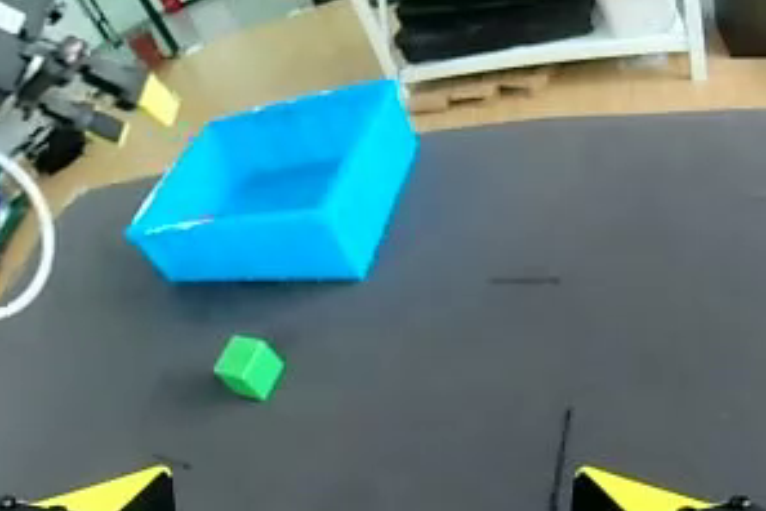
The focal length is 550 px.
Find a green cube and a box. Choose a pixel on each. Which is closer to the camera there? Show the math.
Green cube: at (248, 367), depth ~ 35.1 cm
Box: at (277, 187), depth ~ 53.7 cm
Depths: 35.1 < 53.7
Closer to the camera: green cube
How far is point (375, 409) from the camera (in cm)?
32.7
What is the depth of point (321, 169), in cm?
52.4
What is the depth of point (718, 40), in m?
1.616
